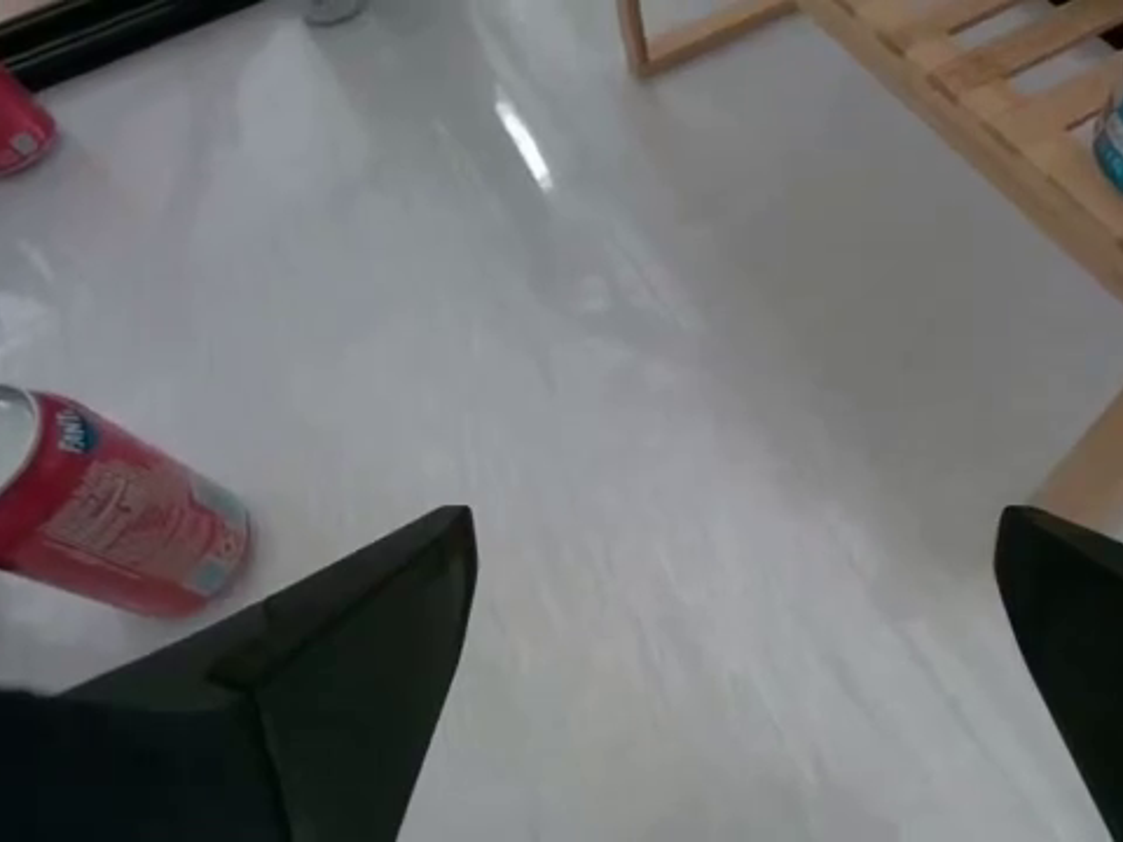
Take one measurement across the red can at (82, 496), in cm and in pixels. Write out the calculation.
Physical size ≈ 6.7 cm
Edge pixels: (54, 586), (107, 421)
Size in pixels = √((107 - 54)² + (586 - 421)²) = 173 px
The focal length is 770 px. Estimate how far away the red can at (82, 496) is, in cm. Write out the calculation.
Distance = focal length · physical size / size in pixels = 770 · 6.7 / 173 = 29.8 cm
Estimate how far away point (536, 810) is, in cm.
30.8
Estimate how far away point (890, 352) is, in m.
0.388
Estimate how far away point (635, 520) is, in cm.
36.2
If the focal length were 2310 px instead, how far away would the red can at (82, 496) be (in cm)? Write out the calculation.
Distance = focal length · physical size / size in pixels = 2310 · 6.7 / 173 = 89.5 cm
